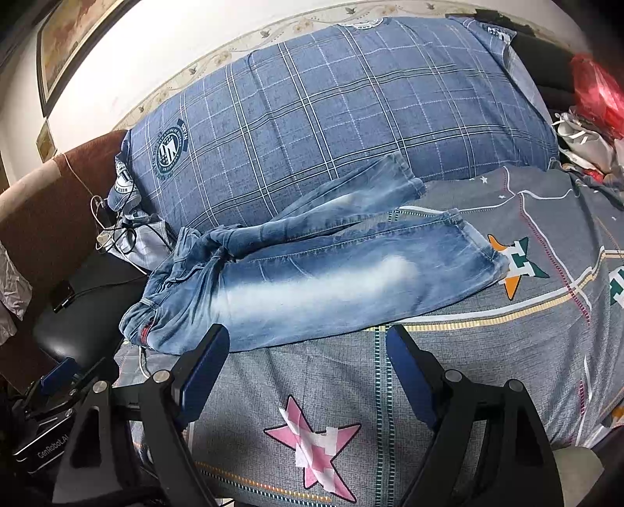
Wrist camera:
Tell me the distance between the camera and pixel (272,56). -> 40.0 centimetres
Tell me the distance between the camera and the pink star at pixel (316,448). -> 14.8 centimetres
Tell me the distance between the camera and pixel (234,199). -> 51.8 centimetres
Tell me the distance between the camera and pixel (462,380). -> 6.4 centimetres
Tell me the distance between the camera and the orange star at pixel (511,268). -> 19.5 centimetres
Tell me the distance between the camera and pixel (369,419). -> 15.4 centimetres
